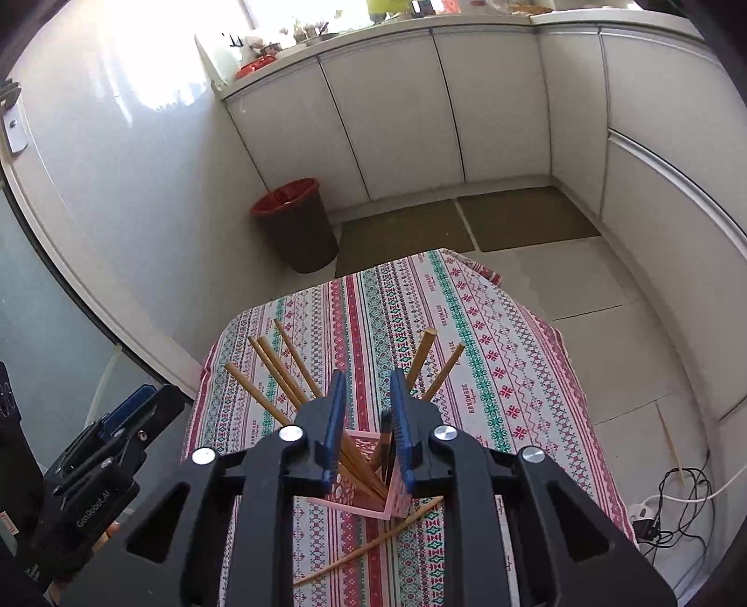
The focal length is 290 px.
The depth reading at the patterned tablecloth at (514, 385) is thirty-two centimetres.
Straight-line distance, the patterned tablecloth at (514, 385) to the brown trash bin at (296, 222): eighty-three centimetres.
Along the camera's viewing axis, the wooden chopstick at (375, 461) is twenty-four centimetres out.
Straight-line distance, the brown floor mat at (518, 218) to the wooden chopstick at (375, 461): one hundred one centimetres.
